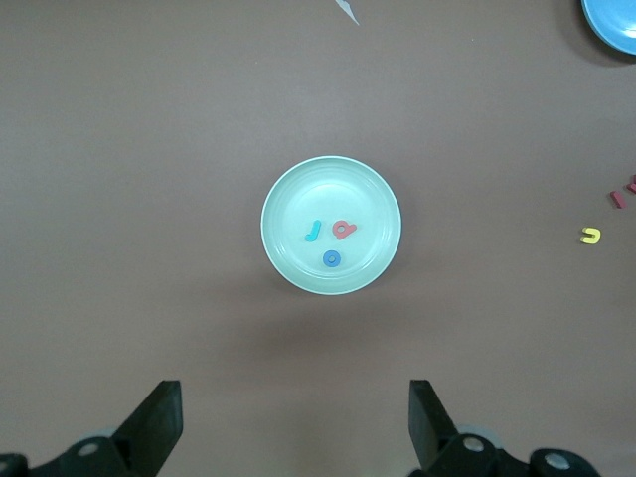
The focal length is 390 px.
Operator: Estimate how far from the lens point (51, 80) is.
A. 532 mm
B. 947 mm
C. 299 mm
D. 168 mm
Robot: A.
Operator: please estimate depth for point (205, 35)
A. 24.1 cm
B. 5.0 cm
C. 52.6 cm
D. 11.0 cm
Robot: C.
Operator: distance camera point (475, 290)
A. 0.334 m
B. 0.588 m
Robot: B.
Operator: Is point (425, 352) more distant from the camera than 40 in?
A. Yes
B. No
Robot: B.
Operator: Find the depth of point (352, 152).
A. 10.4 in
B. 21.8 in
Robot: B.
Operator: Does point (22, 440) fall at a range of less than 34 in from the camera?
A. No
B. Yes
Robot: B.
